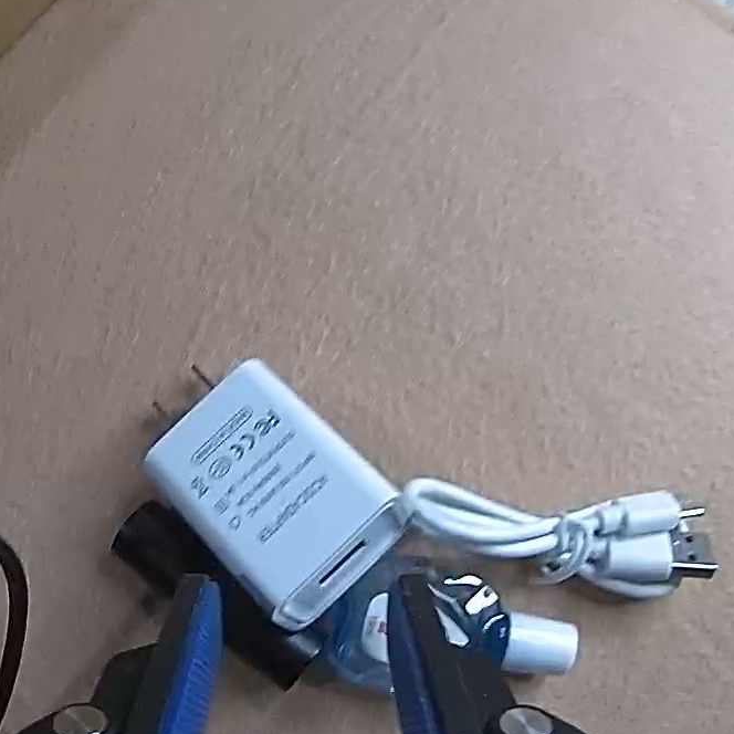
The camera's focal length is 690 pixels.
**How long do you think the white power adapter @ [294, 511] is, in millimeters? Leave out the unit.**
49

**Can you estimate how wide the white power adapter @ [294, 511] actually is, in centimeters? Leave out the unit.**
3.4

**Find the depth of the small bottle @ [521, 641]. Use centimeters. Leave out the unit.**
13.9

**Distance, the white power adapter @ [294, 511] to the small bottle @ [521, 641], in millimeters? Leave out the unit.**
59

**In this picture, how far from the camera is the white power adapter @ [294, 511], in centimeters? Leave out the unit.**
13.1

